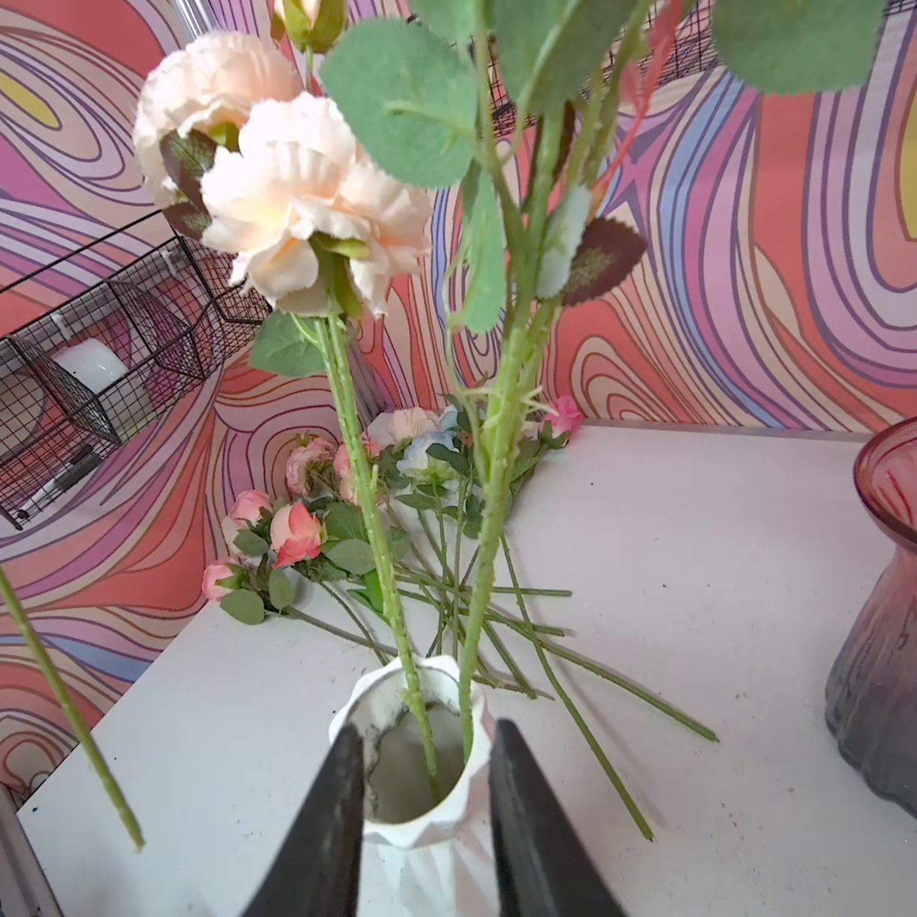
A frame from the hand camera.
1. Is the gripper located left or right of the tall cream rose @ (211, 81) in the camera view?
Options: left | right
right
2. can you tell me if the tall cream rose is down or up from the white vase in the picture?
Options: down | up
up
3. To bring the tall cream rose to the white vase, should the robot move it toward the left or the right side of the image?
Options: right | left
right
